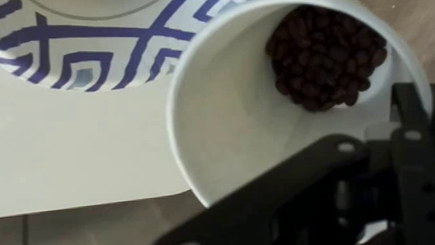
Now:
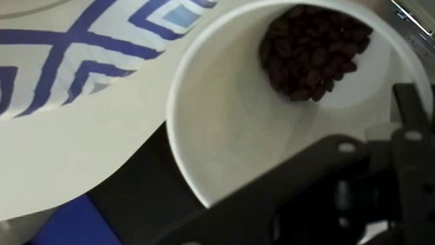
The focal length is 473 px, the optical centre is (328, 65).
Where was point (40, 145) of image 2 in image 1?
[154, 132]
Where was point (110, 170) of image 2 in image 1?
hidden
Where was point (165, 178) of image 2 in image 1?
hidden
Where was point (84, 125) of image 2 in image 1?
hidden
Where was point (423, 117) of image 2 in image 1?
on the gripper
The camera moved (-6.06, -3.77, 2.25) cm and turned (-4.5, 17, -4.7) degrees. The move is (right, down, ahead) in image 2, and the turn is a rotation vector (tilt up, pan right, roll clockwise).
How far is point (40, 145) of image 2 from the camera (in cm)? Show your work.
Match in image 1: (154, 132)
Lens distortion: small
Corrected for the turn = (154, 132) rotated by (4.5, -17, 4.7) degrees = (-33, 79)
Shift in x = -33 - 40 = -73 px
Pixels from centre = -33 - 328 = -361 px
Depth = (focal length * move right - pixels from centre * move ahead) / shift = (473 * (-6.06) - (-361) * 2.25) / (-73) = (-2866.38 - (-812.25)) / (-73) = -2054.13 / (-73) = 28.1 cm
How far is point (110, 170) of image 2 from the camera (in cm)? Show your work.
Match in image 1: hidden, so can't triangulate
Estimated depth ≈ 36.7 cm
